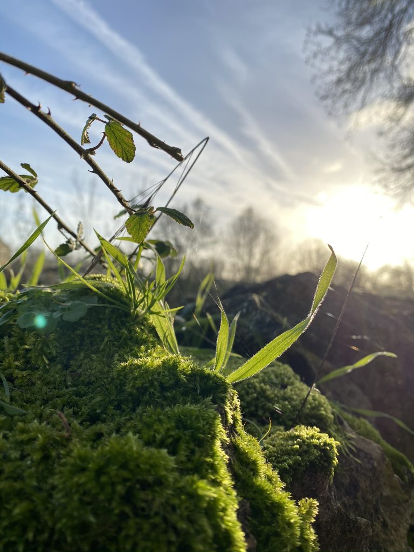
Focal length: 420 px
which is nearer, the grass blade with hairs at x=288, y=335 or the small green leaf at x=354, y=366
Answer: The grass blade with hairs
